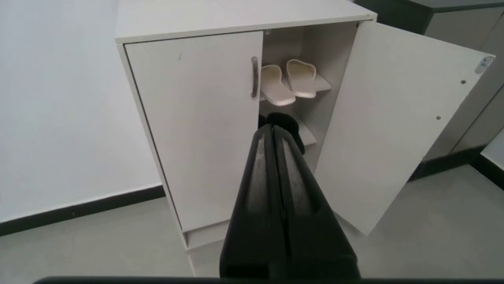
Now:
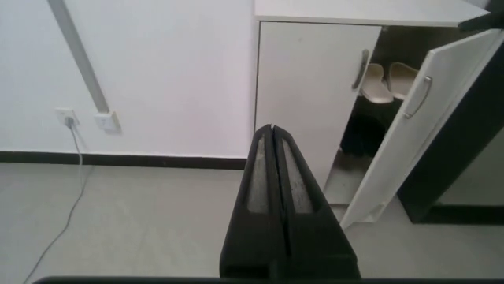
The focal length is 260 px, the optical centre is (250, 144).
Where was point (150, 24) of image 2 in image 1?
out of view
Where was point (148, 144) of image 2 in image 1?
[44, 198]
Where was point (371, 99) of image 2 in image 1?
[274, 103]
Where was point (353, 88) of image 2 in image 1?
[253, 97]
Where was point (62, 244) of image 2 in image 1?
out of view
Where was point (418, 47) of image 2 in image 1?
[307, 41]
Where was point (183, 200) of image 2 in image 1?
[105, 251]
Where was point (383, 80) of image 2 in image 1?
[283, 79]
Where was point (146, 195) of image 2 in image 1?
[56, 258]
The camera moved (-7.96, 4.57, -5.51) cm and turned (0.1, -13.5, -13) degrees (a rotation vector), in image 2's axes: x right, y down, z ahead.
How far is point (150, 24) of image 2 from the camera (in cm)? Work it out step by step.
In image 1: out of view, so can't triangulate
Depth ≈ 75.0 cm
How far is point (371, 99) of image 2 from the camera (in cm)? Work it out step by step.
In image 1: (274, 103)
Lens distortion: small
Without the rotation = (274, 103) rotated by (-0.1, 13.5, 13) degrees = (347, 115)
Shift in x = 347 - 371 = -24 px
Pixels from centre = 347 - 250 = 97 px
Depth = (focal length * move right - pixels from centre * move ahead) / shift = (260 * (-7.96) - 97 * (-5.51)) / (-24) = (-2069.6 - (-534.47)) / (-24) = -1535.13 / (-24) = 64.0 cm
